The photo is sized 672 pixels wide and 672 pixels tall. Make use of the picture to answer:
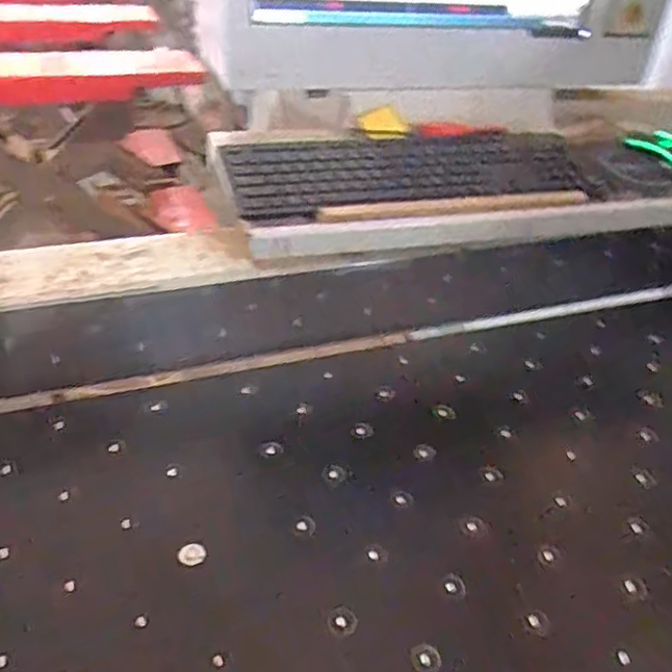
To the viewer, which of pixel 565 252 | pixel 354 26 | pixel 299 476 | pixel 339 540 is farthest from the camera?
pixel 565 252

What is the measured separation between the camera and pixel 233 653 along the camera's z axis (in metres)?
0.51

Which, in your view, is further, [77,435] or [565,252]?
[565,252]

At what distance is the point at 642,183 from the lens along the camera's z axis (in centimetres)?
84.7

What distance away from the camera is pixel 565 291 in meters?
1.08

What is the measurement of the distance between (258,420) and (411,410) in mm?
169

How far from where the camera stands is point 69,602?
1.755ft

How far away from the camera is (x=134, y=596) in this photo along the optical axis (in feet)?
1.77

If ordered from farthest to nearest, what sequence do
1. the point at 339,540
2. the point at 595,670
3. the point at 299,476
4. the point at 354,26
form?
the point at 354,26 → the point at 299,476 → the point at 339,540 → the point at 595,670

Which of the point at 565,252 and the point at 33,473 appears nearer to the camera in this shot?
the point at 33,473

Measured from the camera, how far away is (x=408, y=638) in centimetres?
52.7

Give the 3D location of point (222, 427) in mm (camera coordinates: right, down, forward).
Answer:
(-119, 95, 705)

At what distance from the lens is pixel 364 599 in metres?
0.55

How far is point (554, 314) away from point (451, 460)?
359mm

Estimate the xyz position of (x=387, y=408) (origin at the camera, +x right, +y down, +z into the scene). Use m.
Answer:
(0.057, 0.081, 0.752)

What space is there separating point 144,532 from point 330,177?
411 mm

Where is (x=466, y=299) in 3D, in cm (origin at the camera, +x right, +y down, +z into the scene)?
(19.9, -5.6, 102.6)

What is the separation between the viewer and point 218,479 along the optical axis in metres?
0.64

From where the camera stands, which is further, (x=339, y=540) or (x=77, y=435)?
(x=77, y=435)

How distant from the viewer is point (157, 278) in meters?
0.73

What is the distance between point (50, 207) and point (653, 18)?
2317 mm

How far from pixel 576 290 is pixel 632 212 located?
0.859 ft

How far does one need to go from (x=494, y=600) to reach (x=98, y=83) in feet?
7.32
